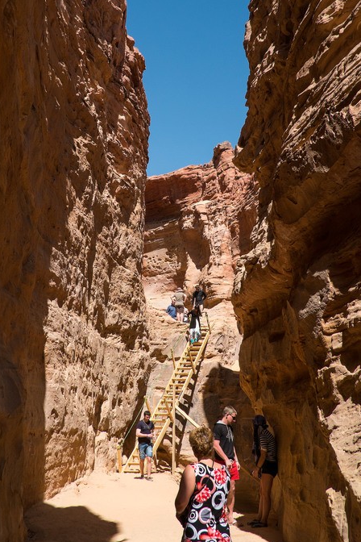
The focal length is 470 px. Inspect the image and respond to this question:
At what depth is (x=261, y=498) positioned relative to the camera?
6.52 m

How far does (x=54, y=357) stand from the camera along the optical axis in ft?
23.2

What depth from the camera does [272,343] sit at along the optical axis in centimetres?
674

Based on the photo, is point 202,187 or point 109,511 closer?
point 109,511

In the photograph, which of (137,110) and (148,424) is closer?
(148,424)

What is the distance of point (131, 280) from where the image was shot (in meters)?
11.2

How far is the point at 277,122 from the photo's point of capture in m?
7.02

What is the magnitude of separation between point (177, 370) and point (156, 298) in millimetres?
11598

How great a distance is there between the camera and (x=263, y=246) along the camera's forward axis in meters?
6.63

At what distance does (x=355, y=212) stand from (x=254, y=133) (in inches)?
161

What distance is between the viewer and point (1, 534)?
316 centimetres

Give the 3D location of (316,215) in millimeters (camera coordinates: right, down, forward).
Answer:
(1413, -574, 4872)

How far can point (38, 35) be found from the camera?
19.5ft

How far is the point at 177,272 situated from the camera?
25.0 meters

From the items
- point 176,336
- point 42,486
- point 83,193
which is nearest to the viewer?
point 42,486

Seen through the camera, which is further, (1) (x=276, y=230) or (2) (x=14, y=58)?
(1) (x=276, y=230)

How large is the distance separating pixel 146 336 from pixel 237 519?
5.94 metres

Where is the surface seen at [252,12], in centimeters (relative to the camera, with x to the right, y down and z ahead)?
(133, -477, 866)

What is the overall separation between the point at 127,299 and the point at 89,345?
95.1 inches

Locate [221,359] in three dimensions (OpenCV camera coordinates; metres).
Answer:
(1.22, 2.64, 14.11)

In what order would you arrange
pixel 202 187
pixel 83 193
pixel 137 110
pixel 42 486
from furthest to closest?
pixel 202 187 → pixel 137 110 → pixel 83 193 → pixel 42 486

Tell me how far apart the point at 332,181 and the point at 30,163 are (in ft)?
11.4

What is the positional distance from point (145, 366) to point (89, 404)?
11.9 feet
